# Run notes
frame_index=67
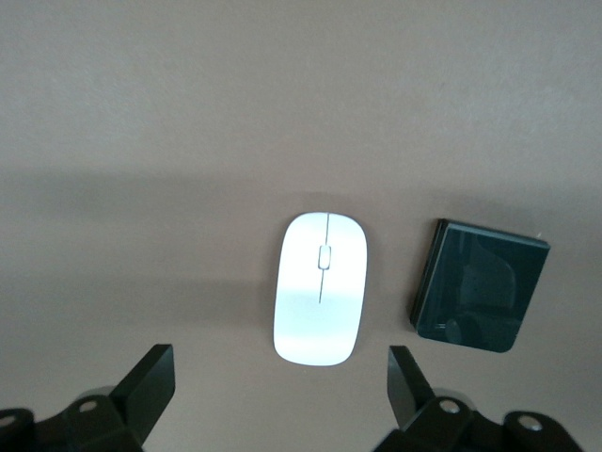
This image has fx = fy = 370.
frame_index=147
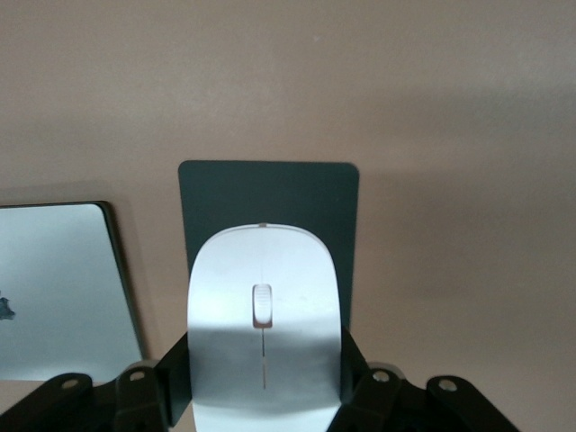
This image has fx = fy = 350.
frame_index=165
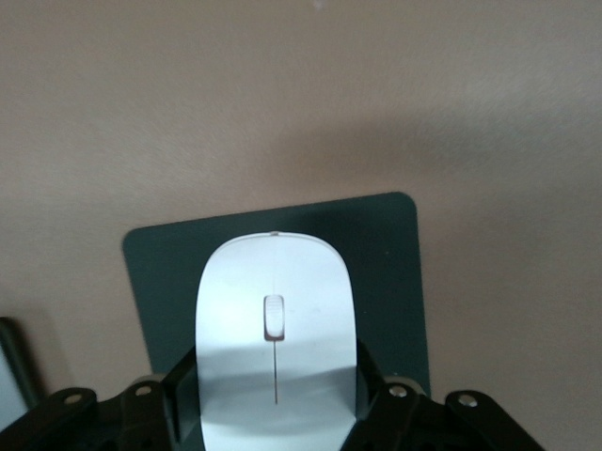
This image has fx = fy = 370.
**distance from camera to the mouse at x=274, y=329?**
about 0.123 metres

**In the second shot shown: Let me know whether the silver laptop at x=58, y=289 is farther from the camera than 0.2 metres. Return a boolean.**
true

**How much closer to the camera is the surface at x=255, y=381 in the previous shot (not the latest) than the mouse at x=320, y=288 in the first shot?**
0.108 metres

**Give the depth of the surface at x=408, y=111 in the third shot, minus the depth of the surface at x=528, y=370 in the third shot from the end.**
-0.082 metres

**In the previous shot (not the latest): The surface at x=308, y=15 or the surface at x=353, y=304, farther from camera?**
the surface at x=353, y=304

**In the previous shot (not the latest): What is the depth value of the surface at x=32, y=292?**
about 0.370 metres

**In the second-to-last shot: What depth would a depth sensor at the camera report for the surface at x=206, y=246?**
about 0.127 metres

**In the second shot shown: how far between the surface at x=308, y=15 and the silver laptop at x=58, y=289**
about 0.360 metres

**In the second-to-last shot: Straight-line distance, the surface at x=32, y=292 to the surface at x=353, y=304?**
about 0.339 metres

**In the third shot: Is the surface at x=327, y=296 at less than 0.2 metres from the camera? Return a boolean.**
true

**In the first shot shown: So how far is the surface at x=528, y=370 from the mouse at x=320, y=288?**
about 0.175 metres

